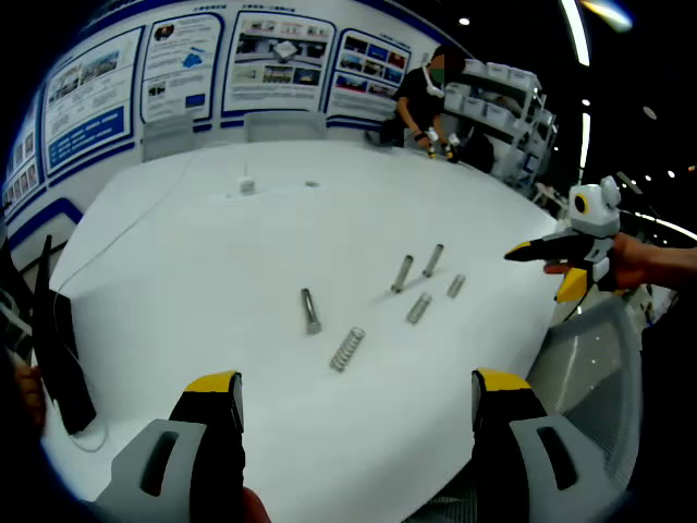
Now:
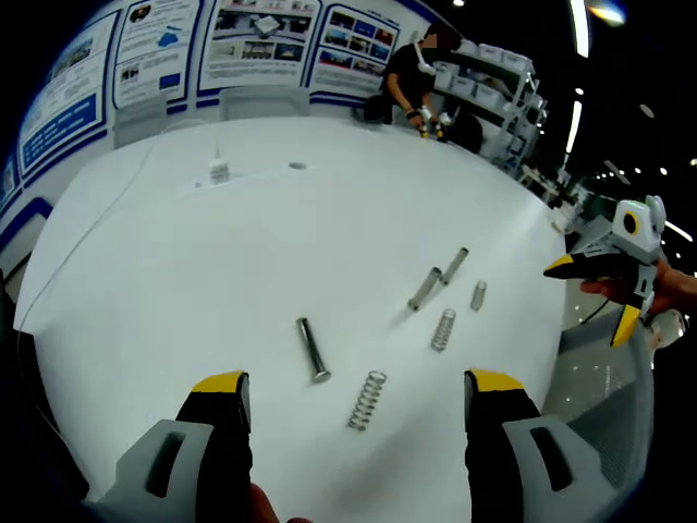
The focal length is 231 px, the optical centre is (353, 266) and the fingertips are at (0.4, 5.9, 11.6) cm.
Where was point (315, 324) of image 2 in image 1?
[314, 294]
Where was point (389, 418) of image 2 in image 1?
[364, 366]
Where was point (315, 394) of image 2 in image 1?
[308, 343]
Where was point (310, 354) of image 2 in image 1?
[308, 311]
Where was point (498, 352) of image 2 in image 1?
[470, 331]
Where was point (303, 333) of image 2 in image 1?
[304, 299]
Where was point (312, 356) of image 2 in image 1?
[308, 313]
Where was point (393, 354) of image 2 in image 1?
[374, 321]
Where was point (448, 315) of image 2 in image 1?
[424, 298]
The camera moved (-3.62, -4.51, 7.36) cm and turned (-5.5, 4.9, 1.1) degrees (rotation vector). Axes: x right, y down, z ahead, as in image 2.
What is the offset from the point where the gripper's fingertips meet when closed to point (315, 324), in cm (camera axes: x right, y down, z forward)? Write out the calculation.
Same point in image 1: (314, 294)
Lens distortion: small
Without the rotation = (314, 294) rotated by (5.5, -4.9, -1.1) degrees = (294, 273)
Shift in y = 273 - 324 = -51 px
Pixels from centre = 273 - 266 = 7 px
Depth = (focal length · move down - pixels from centre · move ahead) / shift = (231 · (-4.51) - 7 · 7.36) / (-51) = (-1041.81 - 51.52) / (-51) = -1093.33 / (-51) = 21.4 cm
Right of the camera = (x - centre x) · depth / focal length = (315 - 353) · 21.4 / 231 = -3.5 cm
Down from the camera = (y - centre y) · depth / focal length = (324 - 266) · 21.4 / 231 = 5.4 cm
Offset = (right, down, depth) - fingertips = (-3.5, 5.4, 21.4) - (0.4, 5.9, 11.6) = (-3.9, -0.5, 9.8) cm
Between the fingers? no
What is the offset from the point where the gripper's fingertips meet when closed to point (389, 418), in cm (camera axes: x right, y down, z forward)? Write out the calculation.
Same point in image 1: (364, 366)
Lens distortion: too large to triangulate
Depth by eye ≈ 16.2 cm
Right of the camera ≈ 3.0 cm
Down from the camera ≈ 12.7 cm
Offset = (right, down, depth) - fingertips = (3.0, 12.7, 16.2) - (0.4, 5.9, 11.6) = (2.6, 6.8, 4.6) cm
Between the fingers? no
